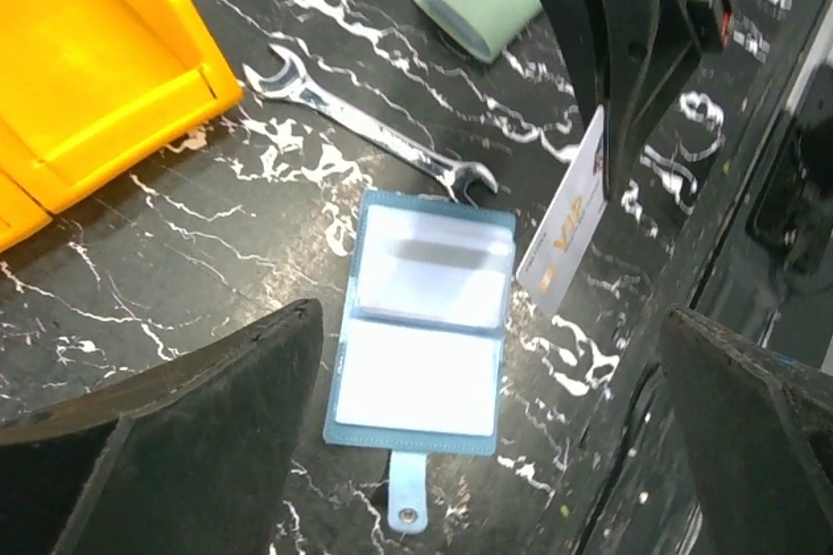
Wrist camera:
How far the fingers are from the white credit card? In cm, please. Round it. Just the number. 12
How far does the arm still need to advance before the fingertips are even with the chrome open-ended wrench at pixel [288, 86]? In cm, please. Round it. Just the number. 24
lateral delta fingertips to the chrome open-ended wrench
In cm, please. Round it. Just the number. Count right as positive. -14
